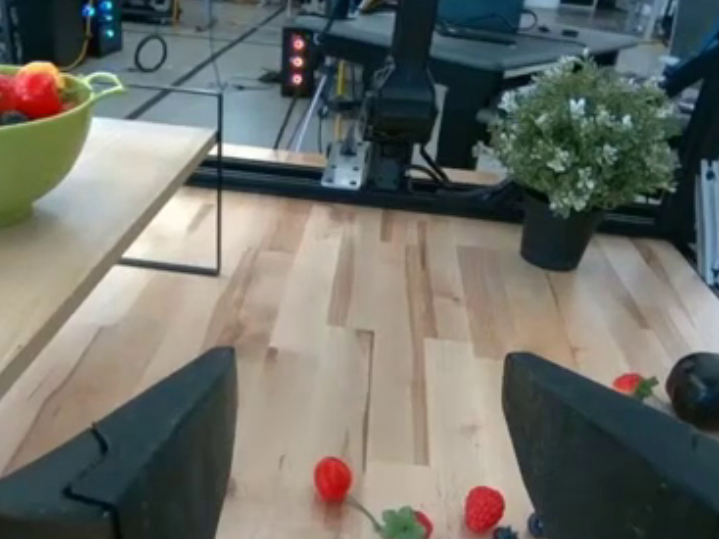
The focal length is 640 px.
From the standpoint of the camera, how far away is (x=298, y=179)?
2.634 ft

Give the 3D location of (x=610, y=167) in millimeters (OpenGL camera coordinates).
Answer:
(235, 96, -612)

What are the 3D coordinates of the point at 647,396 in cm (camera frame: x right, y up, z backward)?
(22.8, -10.1, -52.1)

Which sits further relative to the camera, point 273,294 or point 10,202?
point 273,294

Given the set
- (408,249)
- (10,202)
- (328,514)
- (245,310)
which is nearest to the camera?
(10,202)

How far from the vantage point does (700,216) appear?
756mm

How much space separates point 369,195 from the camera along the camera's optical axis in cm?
78.4

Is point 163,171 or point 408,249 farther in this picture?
point 408,249

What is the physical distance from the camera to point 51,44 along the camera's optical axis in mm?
3360

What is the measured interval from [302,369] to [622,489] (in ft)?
1.483

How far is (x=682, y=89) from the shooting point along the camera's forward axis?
73.9 cm

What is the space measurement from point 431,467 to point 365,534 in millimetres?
76

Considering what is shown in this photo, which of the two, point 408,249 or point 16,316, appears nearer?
point 16,316

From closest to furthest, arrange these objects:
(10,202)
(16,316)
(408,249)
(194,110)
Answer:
(16,316) → (10,202) → (408,249) → (194,110)

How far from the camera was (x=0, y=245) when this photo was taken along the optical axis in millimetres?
333

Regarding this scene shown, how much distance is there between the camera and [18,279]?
1.011 ft

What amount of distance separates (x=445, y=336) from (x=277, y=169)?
363mm

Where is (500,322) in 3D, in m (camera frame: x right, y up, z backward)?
(0.130, -0.049, -0.604)

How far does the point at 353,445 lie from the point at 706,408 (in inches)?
10.62

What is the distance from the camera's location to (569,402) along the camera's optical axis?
8.7 centimetres

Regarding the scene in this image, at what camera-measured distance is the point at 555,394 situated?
0.297ft

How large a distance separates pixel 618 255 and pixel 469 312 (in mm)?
233

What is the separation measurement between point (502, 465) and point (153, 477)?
42.1 cm
